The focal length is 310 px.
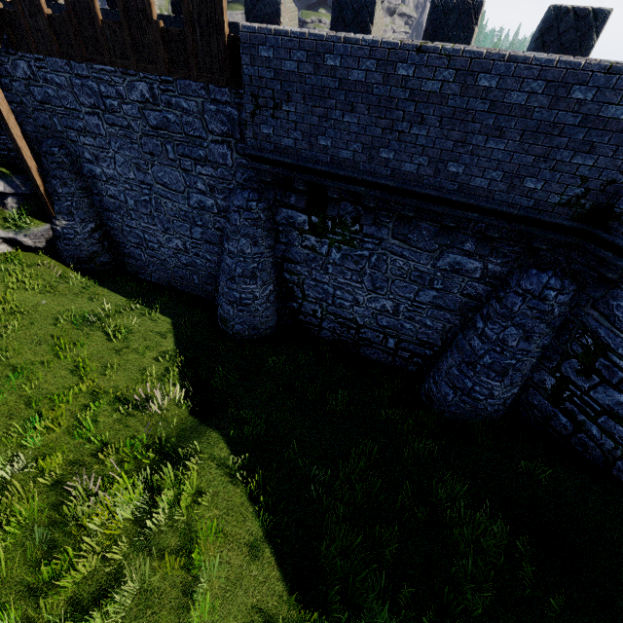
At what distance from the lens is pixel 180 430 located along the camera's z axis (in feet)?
26.9

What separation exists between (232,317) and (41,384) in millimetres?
5513

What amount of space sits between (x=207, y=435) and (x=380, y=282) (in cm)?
646

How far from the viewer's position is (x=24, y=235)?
12492mm

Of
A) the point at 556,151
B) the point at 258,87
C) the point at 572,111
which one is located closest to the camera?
the point at 572,111

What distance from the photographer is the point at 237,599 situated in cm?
509

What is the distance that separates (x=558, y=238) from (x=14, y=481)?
12128mm

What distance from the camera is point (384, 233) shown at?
8.66m

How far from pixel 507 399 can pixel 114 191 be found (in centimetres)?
1518

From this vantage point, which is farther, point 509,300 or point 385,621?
point 509,300

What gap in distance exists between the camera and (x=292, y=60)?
264 inches

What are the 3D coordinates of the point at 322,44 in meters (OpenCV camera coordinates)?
(0.23, -5.42, 6.32)

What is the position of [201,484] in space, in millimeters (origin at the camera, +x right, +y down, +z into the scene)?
(-2330, 3644, 6570)

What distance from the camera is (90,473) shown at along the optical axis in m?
6.77

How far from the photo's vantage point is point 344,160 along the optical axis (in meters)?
7.48

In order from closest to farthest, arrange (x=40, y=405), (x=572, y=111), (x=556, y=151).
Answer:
1. (x=572, y=111)
2. (x=556, y=151)
3. (x=40, y=405)

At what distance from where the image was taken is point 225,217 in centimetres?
1062

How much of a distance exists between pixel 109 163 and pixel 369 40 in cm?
993

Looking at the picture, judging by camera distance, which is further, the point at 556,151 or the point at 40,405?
the point at 40,405

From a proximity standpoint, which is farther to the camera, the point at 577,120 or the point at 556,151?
the point at 556,151

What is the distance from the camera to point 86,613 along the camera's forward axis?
4711 millimetres

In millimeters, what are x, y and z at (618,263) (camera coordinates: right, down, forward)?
(5973, -937, 6059)

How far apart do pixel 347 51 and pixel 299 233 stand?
15.2 ft
